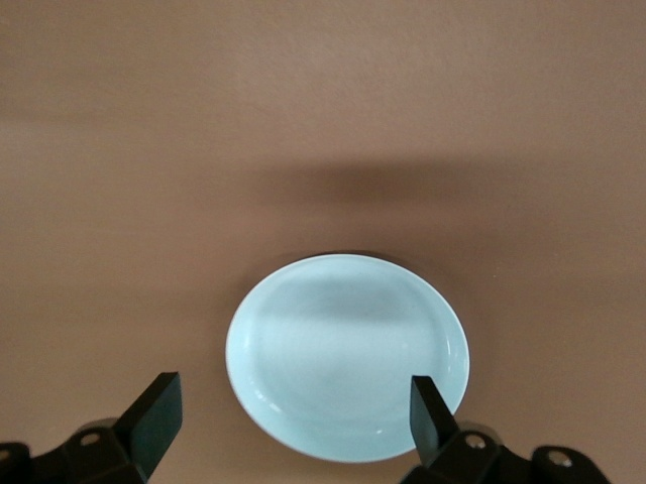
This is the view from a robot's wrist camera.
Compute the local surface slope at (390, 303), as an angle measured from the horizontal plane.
2°
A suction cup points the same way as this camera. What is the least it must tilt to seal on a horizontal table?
18°
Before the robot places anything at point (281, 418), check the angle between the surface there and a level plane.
28°
